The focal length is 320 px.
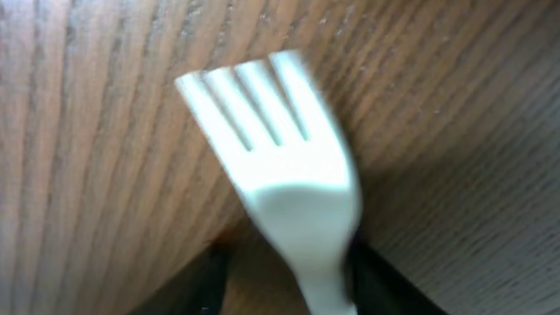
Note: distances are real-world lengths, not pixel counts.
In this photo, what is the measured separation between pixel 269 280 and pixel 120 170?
57 millimetres

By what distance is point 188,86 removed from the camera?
2.57 inches

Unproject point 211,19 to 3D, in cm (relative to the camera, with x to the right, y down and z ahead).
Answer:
(-1.2, -2.5, 5.8)

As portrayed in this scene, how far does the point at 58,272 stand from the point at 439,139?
0.397ft

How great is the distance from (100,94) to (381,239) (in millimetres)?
80

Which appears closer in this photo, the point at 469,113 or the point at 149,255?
the point at 469,113

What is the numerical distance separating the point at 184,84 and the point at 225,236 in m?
0.047

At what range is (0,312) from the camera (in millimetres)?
122

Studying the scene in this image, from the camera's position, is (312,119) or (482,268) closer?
(312,119)

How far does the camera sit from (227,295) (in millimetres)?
111

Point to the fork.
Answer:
(273, 150)

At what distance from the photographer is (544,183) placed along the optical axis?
0.259 ft

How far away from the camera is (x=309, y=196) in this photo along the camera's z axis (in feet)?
0.251

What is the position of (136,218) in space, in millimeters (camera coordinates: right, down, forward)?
(-40, 17, 89)

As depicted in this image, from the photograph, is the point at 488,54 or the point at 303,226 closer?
the point at 488,54

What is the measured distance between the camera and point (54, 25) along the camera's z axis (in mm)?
59

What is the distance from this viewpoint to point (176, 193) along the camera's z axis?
0.084m

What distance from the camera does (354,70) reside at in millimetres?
63
